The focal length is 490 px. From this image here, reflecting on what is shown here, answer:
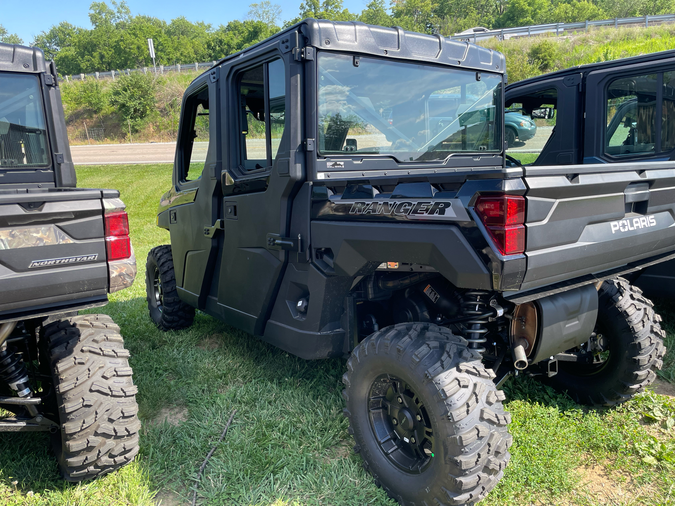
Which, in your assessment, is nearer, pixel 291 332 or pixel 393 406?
pixel 393 406

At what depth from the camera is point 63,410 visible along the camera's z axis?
2426 millimetres

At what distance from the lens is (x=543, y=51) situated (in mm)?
30859

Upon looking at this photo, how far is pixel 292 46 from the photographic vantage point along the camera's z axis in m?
2.77

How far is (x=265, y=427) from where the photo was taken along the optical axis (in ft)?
10.2

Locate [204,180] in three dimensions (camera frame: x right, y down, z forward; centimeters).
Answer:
(-104, -57, 385)

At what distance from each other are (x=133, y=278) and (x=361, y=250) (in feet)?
3.69

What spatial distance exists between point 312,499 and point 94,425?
1162 mm

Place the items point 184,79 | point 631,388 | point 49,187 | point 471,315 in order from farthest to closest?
1. point 184,79
2. point 49,187
3. point 631,388
4. point 471,315

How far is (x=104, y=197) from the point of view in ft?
7.57

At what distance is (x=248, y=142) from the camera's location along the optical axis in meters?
3.46

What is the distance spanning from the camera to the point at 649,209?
8.38ft

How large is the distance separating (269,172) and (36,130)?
2.60 m

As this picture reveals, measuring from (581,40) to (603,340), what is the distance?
119 ft

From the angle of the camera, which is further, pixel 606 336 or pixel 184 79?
pixel 184 79

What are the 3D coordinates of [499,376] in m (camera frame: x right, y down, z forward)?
(0.91, 0.70, 2.77)

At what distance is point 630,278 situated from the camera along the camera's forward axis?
12.5 ft

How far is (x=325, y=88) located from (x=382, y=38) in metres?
0.52

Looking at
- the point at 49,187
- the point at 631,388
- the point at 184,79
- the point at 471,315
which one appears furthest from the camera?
the point at 184,79

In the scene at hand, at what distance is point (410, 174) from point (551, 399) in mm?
1809

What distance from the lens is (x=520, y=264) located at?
1.93 m

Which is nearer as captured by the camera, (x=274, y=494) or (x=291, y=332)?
(x=274, y=494)

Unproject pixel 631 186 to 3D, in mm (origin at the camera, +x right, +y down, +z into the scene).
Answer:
(1448, -330, 2418)
